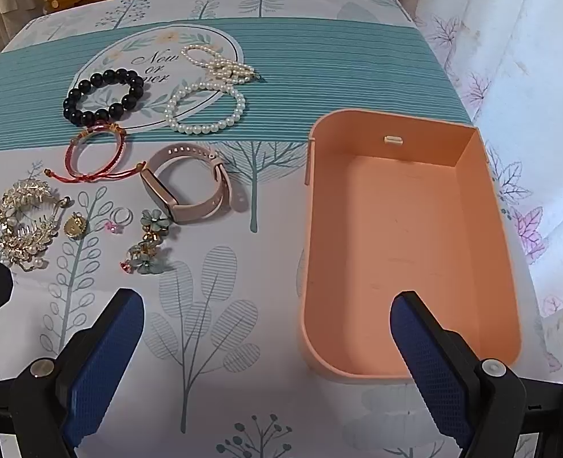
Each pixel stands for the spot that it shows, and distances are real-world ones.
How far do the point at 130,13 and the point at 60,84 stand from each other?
7.01 inches

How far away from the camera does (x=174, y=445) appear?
169 millimetres

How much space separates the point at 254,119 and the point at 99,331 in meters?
0.249

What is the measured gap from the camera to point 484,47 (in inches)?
16.59

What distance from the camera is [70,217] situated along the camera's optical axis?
242mm

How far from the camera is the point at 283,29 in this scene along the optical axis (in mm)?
379

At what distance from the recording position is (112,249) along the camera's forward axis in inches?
9.06

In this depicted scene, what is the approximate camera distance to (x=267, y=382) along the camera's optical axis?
19.1 cm

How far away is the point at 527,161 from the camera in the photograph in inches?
14.38

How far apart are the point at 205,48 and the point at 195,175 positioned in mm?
184

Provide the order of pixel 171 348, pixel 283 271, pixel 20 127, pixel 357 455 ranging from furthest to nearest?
1. pixel 20 127
2. pixel 283 271
3. pixel 171 348
4. pixel 357 455

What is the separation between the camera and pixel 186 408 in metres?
0.181

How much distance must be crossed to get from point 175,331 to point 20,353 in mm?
123

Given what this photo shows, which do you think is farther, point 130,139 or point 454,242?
point 130,139

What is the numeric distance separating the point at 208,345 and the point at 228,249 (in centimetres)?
6.7

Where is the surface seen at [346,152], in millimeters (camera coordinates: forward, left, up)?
(265, -51, 59)

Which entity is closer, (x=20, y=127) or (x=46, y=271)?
(x=46, y=271)

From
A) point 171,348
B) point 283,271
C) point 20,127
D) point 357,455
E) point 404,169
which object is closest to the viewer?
point 357,455

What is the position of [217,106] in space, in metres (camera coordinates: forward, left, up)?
(0.305, 0.059, 0.113)

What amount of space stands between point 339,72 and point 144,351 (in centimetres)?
31.2

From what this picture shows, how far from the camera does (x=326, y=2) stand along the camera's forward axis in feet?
1.389

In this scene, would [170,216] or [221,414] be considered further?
[170,216]

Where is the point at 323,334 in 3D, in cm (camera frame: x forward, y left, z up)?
(20.4, -2.6, -6.4)
